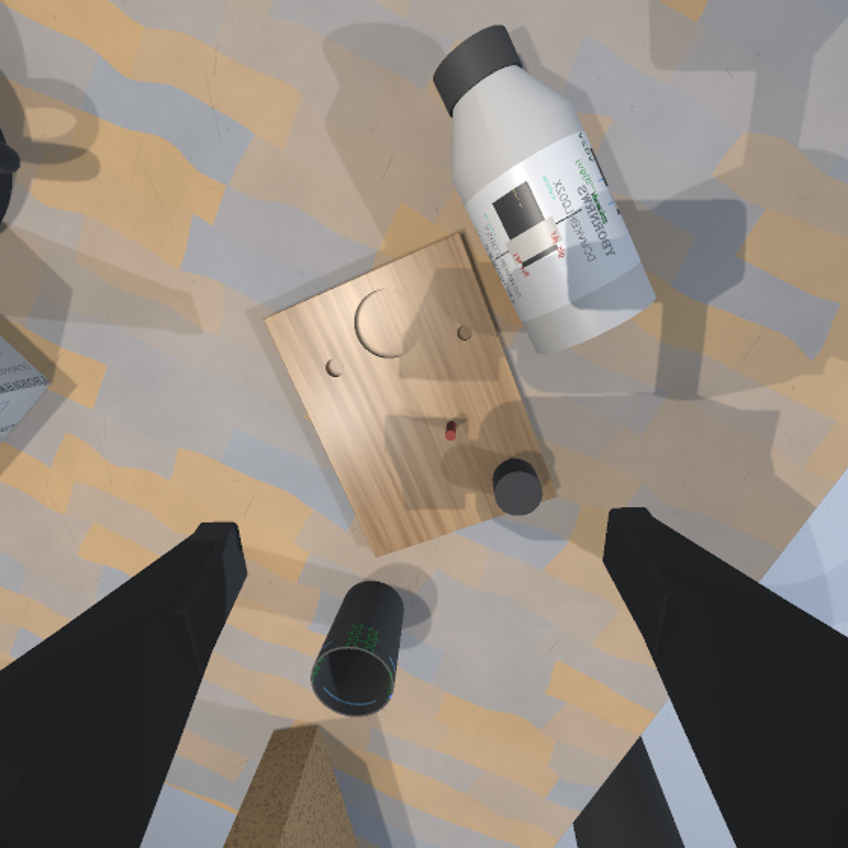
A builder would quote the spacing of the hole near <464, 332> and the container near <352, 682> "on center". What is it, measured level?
Roughly 6.2 inches.
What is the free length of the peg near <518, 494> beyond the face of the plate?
Roughly 0.7 inches.
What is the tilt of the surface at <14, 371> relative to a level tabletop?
Roughly 90°.
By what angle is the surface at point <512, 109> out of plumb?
Roughly 61°.
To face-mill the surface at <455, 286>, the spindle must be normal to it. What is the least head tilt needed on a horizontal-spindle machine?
Roughly 90°.
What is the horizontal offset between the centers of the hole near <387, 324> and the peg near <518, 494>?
Roughly 3.7 inches.
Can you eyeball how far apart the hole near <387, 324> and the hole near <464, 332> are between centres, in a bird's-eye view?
Roughly 1.4 inches.
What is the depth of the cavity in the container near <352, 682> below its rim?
Roughly 2.0 inches.
